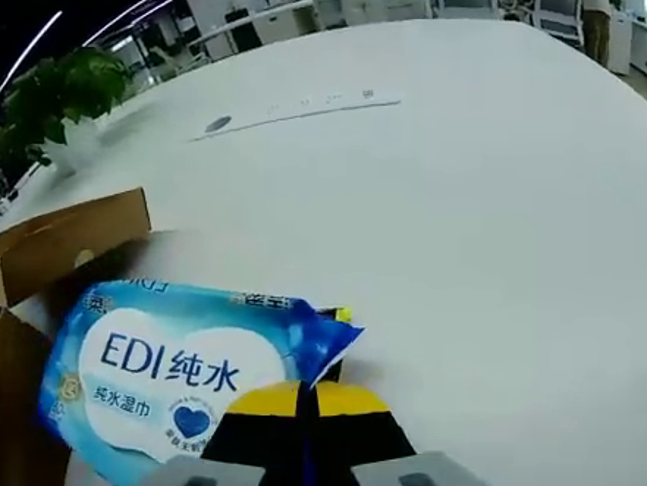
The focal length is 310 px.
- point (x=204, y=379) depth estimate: 12.0 centimetres
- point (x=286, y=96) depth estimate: 41.0 centimetres
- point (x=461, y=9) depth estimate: 160.1 centimetres
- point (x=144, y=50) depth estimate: 420.0 centimetres
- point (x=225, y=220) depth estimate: 24.8 centimetres
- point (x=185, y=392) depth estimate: 11.4 centimetres
